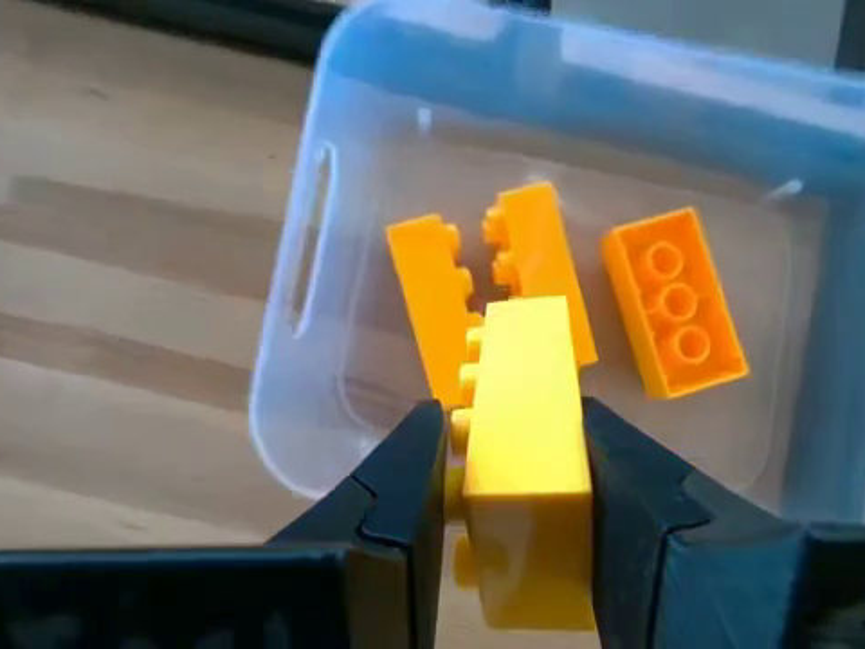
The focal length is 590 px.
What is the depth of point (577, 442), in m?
0.088
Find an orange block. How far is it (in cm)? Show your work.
Pixel: (658, 260)
Opposite edges: (645, 220), (700, 388)
Span in the image = sqrt((700 - 645)^2 + (388 - 220)^2) = 177 px
Actual span ≈ 6.3 cm
Depth = focal length * actual span / span in the image = 590 * 6.3 / 177 = 21.0 cm
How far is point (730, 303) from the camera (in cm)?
24.0
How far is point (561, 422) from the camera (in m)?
0.095
